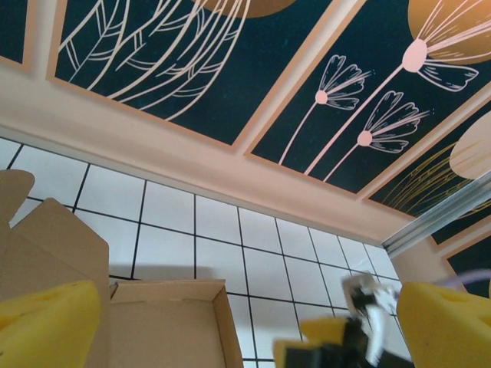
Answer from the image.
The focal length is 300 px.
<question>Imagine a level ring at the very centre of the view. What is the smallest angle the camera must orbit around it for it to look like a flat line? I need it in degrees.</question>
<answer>36</answer>
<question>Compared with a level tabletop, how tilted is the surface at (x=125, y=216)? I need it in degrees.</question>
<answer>0</answer>
